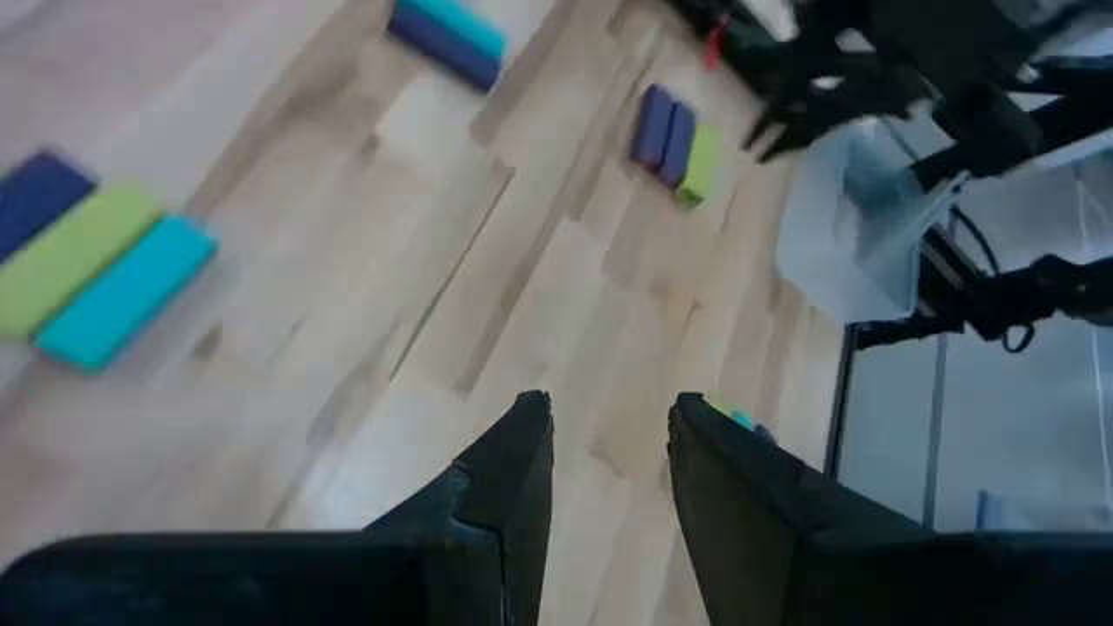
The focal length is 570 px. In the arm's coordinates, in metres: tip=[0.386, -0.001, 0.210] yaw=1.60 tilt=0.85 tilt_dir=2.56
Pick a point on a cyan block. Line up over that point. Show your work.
Cyan block: at (82, 338)
Going straight down, the gripper lands at: (346, 468)
Error right in the picture ≈ -0.114 m
Error up in the picture ≈ 0.047 m
Picture right, in the arm's axes = (cos(yaw), sin(yaw)) = (cos(1.60), sin(1.60)) = (-0.029, 1.000)
Picture up, in the arm's axes = (-sin(yaw), cos(yaw)) = (-1.000, -0.029)
Move = error right × picture right + error up × picture up = -0.114 × (-0.029, 1.000) + 0.047 × (-1.000, -0.029) = (-0.044, -0.115) m
Goal = tip + move = (0.386, -0.001) + (-0.044, -0.115) = (0.342, -0.116) m
Length of the move = √((-0.044)² + (-0.115)²) = 0.123 m
Lined up before moving (within 0.02 m)? 0.123 ≥ 0.02, so no
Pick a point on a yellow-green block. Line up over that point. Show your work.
Yellow-green block: at (59, 261)
Going straight down, the gripper lands at: (346, 468)
Error right in the picture ≈ -0.128 m
Error up in the picture ≈ 0.078 m
Picture right, in the arm's axes = (cos(yaw), sin(yaw)) = (cos(1.60), sin(1.60)) = (-0.029, 1.000)
Picture up, in the arm's axes = (-sin(yaw), cos(yaw)) = (-1.000, -0.029)
Move = error right × picture right + error up × picture up = -0.128 × (-0.029, 1.000) + 0.078 × (-1.000, -0.029) = (-0.074, -0.130) m
Goal = tip + move = (0.386, -0.001) + (-0.074, -0.130) = (0.312, -0.131) m
Length of the move = √((-0.074)² + (-0.130)²) = 0.150 m
Lined up before moving (within 0.02 m)? 0.150 ≥ 0.02, so no
